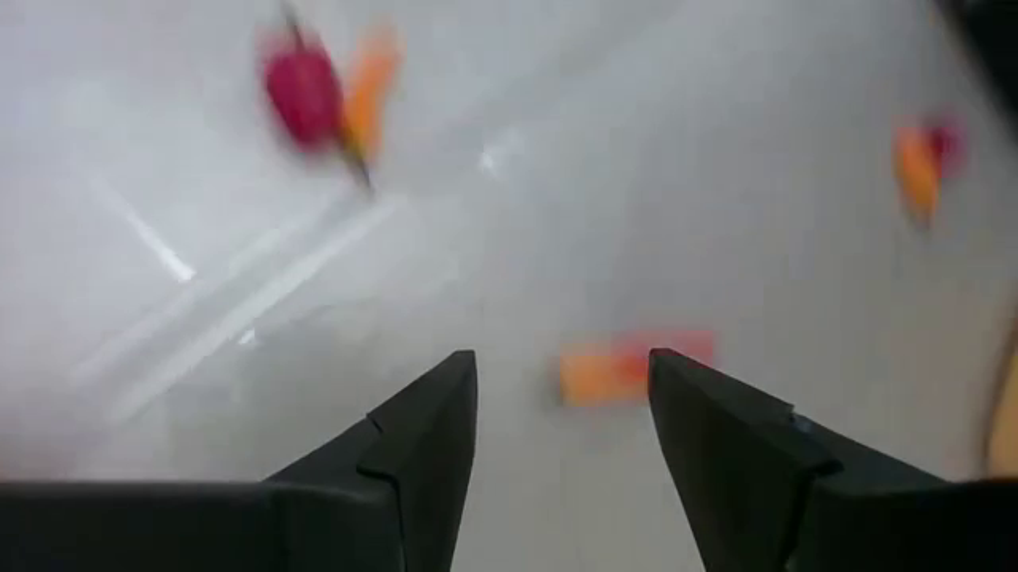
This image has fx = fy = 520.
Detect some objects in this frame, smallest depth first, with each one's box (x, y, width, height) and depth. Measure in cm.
1. dark red beet: [264, 41, 78, 107], 17.5 cm
2. orange carrot: [339, 27, 62, 135], 19.5 cm
3. orange carrot: [897, 129, 43, 95], 34.0 cm
4. dark red beet: [926, 118, 38, 58], 34.8 cm

